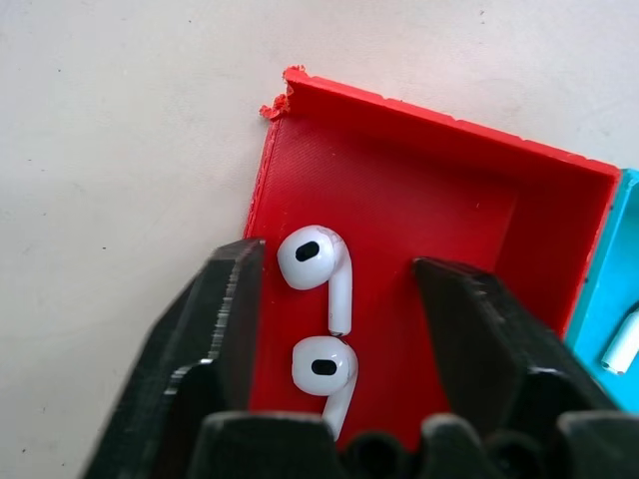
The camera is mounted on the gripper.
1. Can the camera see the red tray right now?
yes
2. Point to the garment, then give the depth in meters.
I can't find the garment in this picture.
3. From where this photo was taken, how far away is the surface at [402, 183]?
0.107m
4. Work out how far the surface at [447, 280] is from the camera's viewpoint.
0.082m
